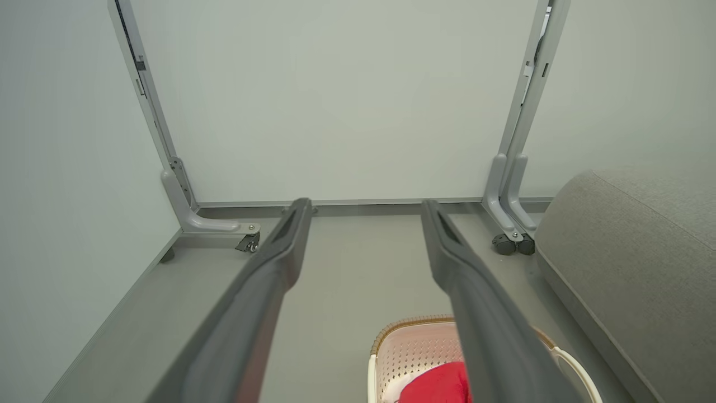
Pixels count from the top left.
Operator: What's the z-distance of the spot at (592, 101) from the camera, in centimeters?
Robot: 75.5 cm
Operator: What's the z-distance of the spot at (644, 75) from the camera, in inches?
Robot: 28.3 in
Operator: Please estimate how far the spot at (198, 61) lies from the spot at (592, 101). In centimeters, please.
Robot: 105.8 cm
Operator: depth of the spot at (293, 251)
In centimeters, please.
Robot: 8.1 cm
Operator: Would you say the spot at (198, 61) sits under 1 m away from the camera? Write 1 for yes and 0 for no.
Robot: 1
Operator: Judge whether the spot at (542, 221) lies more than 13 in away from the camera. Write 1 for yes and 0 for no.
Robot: 1
